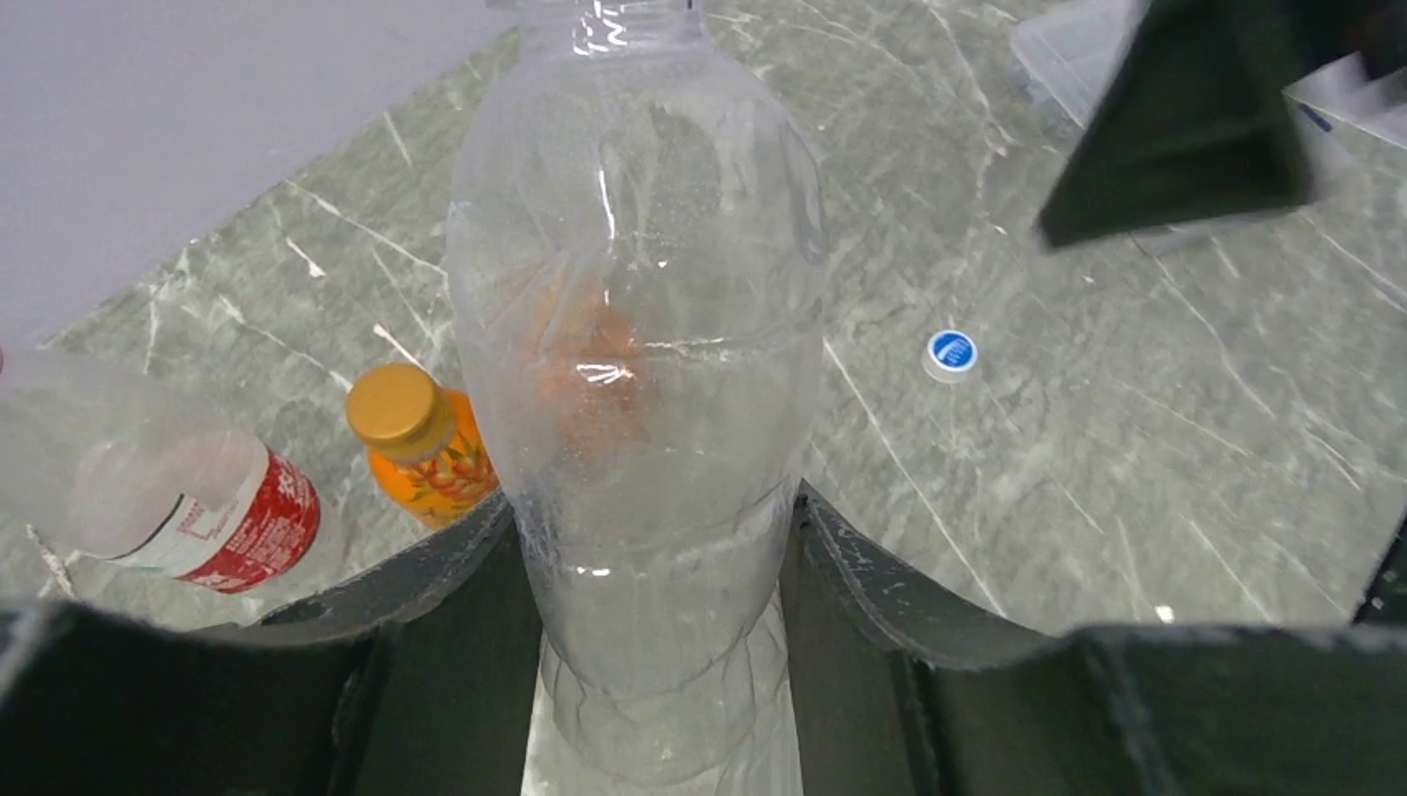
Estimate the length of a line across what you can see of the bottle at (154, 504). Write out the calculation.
Real size ≈ 7.0 cm
Endpoints: (132, 567), (192, 400)
Size in pixels = sqrt((192 - 132)^2 + (567 - 400)^2) = 177 px
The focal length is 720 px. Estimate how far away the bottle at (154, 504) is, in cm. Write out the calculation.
Depth = focal length * real size / size in pixels = 720 * 7.0 / 177 = 28.5 cm
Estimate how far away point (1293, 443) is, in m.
0.420
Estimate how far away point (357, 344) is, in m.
0.468
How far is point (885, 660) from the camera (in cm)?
6.0
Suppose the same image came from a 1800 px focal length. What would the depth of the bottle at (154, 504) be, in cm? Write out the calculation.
Depth = focal length * real size / size in pixels = 1800 * 7.0 / 177 = 71.2 cm
